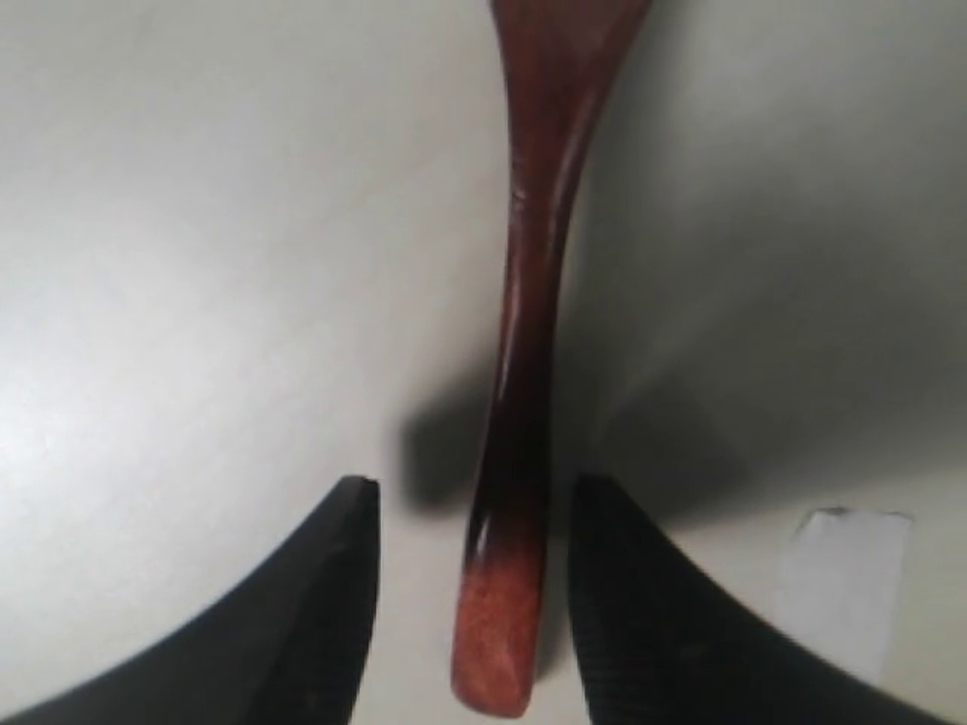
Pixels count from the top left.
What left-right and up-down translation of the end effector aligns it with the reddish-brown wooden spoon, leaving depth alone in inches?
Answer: 0.4 inches to the right and 2.9 inches up to line up with the reddish-brown wooden spoon.
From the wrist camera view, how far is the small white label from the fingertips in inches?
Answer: 2.5 inches, roughly.
